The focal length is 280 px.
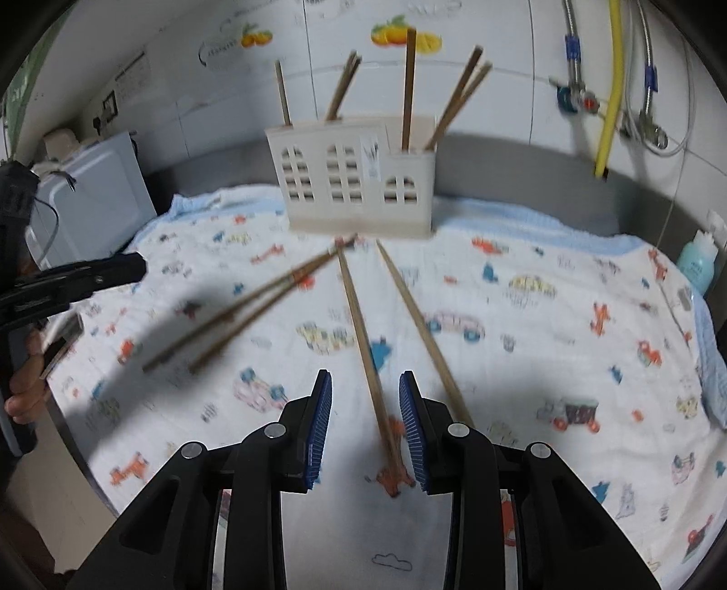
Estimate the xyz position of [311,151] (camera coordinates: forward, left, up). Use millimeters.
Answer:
(270, 56, 173)

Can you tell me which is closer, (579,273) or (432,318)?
(432,318)

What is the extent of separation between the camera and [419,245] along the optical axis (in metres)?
0.312

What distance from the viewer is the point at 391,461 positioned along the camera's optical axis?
151mm

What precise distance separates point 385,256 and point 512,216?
0.719 ft

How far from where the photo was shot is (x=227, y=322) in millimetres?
249

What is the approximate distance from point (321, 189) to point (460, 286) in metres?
0.191

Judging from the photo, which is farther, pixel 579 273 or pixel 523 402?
pixel 579 273

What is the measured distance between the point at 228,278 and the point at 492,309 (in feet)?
0.930

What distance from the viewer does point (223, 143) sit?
43.5cm

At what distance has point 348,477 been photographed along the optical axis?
146 mm

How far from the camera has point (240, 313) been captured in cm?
25.6

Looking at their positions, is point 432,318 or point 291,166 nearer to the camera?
point 432,318

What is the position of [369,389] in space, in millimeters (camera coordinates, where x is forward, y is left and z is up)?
(189, -4, -56)

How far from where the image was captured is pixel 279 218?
40.0 cm

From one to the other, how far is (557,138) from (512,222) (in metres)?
0.161

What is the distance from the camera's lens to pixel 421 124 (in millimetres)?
266
